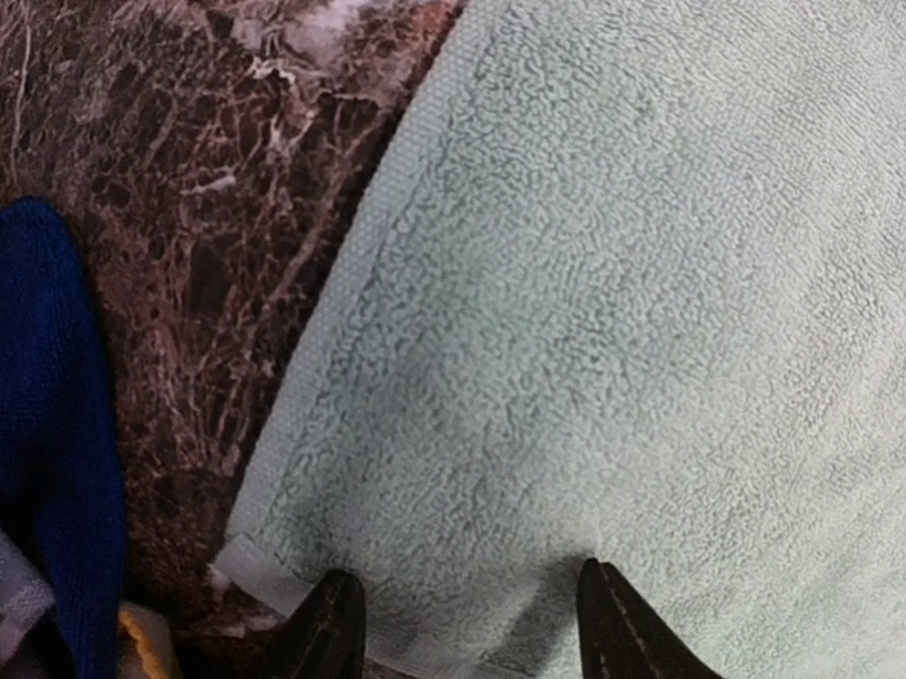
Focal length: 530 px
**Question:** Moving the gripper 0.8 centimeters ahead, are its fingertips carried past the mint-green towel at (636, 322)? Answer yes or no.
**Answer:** No.

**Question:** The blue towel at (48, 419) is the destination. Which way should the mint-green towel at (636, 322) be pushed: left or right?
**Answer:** Left.

